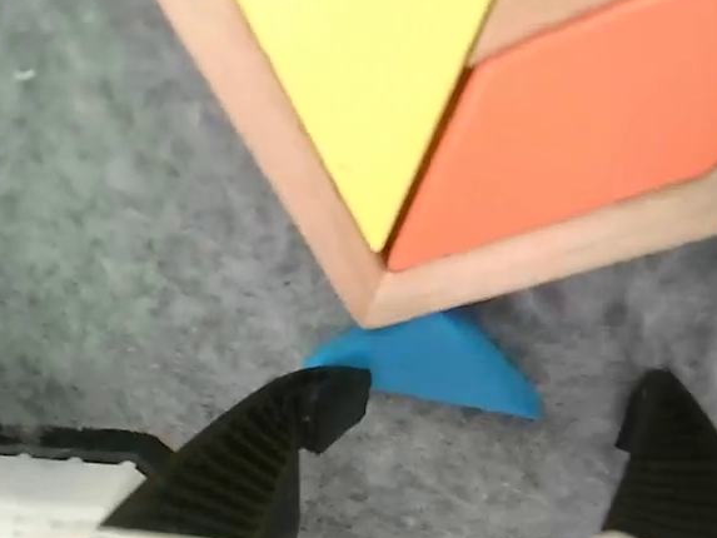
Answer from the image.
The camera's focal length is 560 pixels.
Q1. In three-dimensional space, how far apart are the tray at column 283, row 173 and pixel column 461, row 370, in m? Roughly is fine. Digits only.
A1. 0.05

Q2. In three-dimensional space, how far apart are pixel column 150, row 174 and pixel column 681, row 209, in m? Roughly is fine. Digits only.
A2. 0.08

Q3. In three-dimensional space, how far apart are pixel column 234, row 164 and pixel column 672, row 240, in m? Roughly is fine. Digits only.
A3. 0.07

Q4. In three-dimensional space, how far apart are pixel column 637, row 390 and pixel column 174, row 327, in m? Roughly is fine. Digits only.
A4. 0.09

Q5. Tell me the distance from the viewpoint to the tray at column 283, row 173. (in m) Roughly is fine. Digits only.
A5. 0.08

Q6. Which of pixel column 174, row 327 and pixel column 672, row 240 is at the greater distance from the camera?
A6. pixel column 174, row 327

